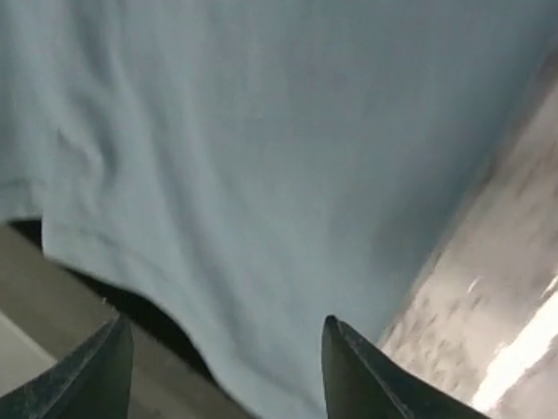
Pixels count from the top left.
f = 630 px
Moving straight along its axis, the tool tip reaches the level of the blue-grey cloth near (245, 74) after 2.4in.
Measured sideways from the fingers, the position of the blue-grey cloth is 0.2in to the right.
